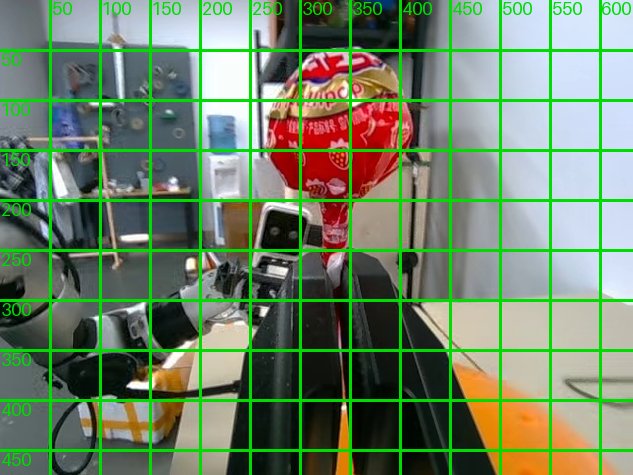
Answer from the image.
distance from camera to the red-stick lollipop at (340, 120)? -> Its depth is about 8.2 centimeters.
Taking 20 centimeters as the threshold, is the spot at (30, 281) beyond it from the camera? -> Yes
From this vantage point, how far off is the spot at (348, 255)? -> 9.0 centimeters.
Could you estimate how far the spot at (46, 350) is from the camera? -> The spot at (46, 350) sits about 31.7 centimeters away.
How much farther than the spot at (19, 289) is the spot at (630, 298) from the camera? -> About 45.9 centimeters.
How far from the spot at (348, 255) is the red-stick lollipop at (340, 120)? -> Somewhere around 3.0 centimeters.
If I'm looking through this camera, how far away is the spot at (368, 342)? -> Depth: 6.3 centimeters.
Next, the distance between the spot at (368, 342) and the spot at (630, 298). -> My estimate is 91.3 centimeters.
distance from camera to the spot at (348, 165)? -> Somewhere near 8.3 centimeters.
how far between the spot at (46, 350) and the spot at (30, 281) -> Just about 6.8 centimeters.
